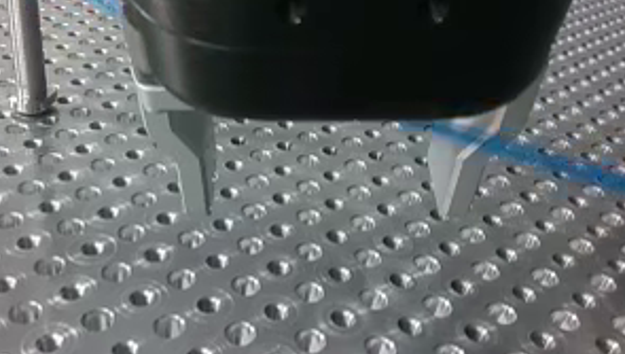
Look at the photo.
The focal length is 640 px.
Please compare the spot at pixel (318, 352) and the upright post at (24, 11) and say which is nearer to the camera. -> The spot at pixel (318, 352) is closer to the camera.
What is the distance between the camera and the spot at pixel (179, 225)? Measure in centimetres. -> Close to 22.0 cm.
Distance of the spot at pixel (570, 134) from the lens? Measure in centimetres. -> Close to 32.4 cm.
